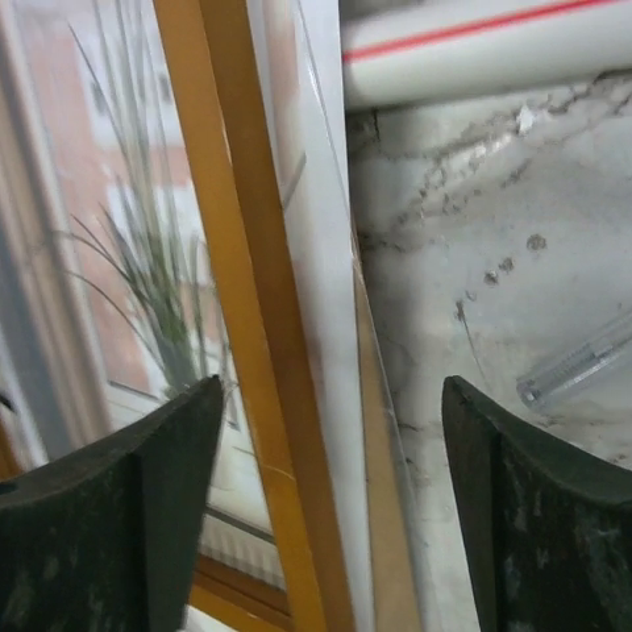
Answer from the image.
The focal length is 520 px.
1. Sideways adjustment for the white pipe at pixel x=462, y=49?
The left/right displacement of the white pipe at pixel x=462, y=49 relative to the tool tip is 36 millimetres to the right.
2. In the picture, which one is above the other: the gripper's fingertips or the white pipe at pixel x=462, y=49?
The white pipe at pixel x=462, y=49 appears above the gripper's fingertips in the picture.
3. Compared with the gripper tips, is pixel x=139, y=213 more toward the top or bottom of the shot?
Pixel x=139, y=213 is closer to the top edge than the gripper tips.
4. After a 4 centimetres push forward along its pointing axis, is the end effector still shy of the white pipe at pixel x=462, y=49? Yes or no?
Yes
